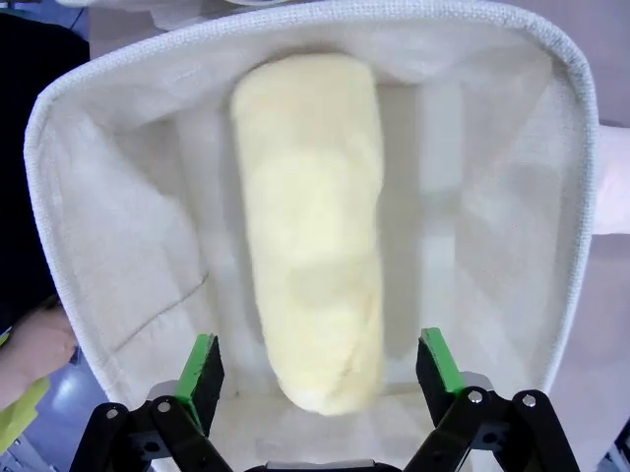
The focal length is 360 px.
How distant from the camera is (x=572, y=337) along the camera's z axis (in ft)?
0.890

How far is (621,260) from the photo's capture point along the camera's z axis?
238 mm

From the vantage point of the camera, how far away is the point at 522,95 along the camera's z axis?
127 millimetres

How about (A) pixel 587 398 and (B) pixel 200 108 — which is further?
(A) pixel 587 398

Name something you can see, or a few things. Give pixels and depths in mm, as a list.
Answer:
- pale yellow towel [312,226]: 158 mm

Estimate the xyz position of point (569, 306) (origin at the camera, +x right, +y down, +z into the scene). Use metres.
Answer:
(0.102, 0.026, 0.115)

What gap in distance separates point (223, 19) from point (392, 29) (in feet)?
0.171

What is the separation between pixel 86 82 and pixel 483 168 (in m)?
0.202

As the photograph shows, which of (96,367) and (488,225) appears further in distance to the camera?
(488,225)

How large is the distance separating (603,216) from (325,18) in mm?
190

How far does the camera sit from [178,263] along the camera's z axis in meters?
0.221

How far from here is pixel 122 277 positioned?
0.166 meters

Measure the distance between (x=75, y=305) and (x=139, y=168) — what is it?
8.4 cm

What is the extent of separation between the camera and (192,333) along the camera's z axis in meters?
0.232

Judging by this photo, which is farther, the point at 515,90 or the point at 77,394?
the point at 77,394

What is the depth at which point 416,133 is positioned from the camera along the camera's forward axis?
21.5 cm

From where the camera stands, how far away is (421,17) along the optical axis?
8.6cm

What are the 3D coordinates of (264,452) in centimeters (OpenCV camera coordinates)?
(-3.8, 16.4, 24.3)
